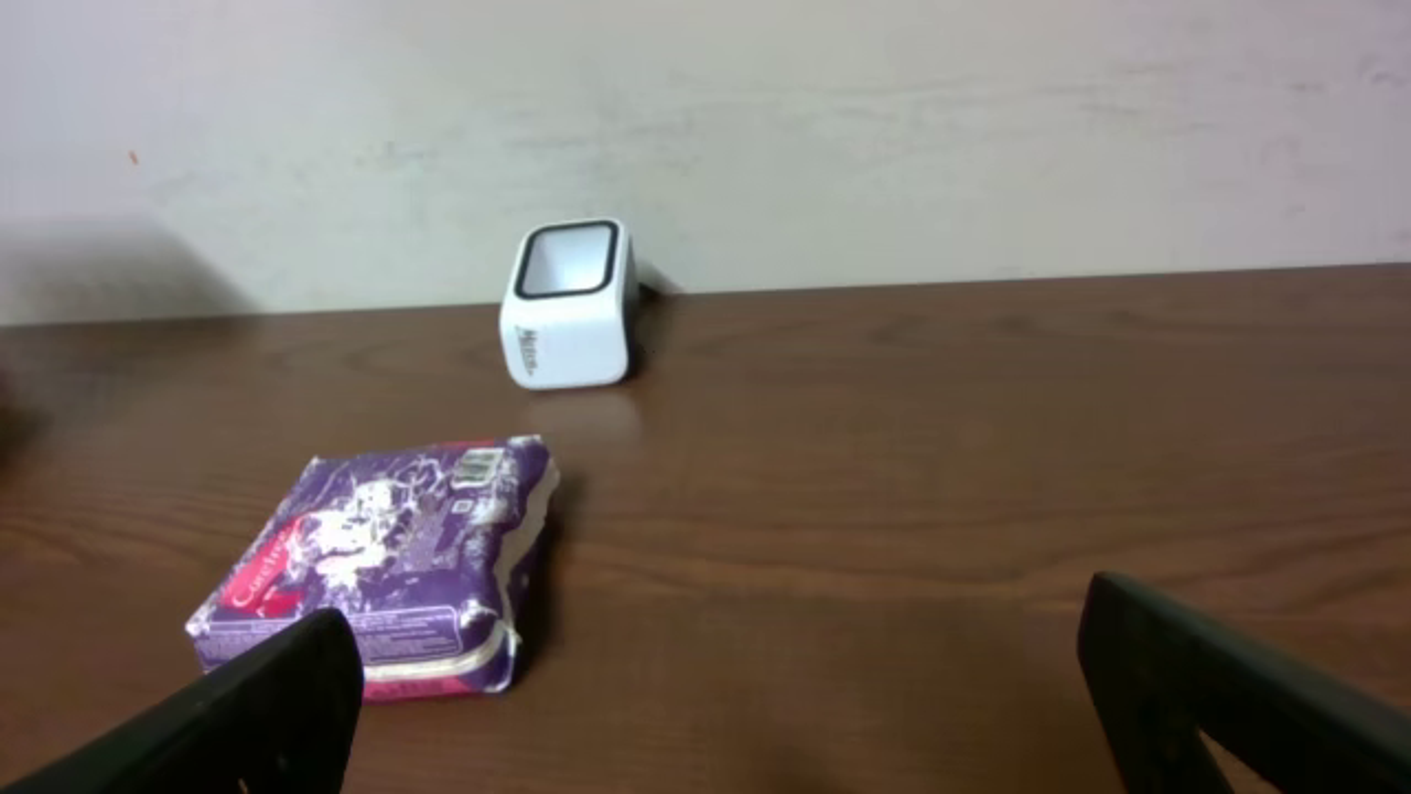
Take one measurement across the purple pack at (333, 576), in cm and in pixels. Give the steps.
Real span ≈ 12.7 cm
Opposite edges: (220, 585), (532, 562)
Span in pixels = √((532 - 220)² + (585 - 562)²) = 313 px
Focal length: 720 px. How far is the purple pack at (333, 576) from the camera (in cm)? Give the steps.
Depth = focal length · real span / span in pixels = 720 · 12.7 / 313 = 29.2 cm
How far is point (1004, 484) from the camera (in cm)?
36.6
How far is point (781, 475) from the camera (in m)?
0.399
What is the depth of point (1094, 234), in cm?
54.6
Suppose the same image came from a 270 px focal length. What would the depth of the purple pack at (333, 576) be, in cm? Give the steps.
Depth = focal length · real span / span in pixels = 270 · 12.7 / 313 = 11.0 cm
